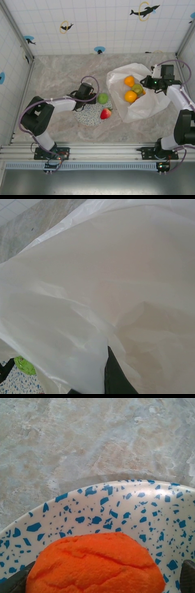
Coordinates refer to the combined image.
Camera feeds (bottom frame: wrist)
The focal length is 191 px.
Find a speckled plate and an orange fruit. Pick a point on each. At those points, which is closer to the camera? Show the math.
Speckled plate: pixel (124, 502), depth ≈ 12.5 cm
Orange fruit: pixel (95, 580), depth ≈ 6.3 cm
Depths: 6.3 < 12.5
Answer: orange fruit
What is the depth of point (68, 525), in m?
0.118
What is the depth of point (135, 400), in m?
0.156
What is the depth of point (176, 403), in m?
0.161
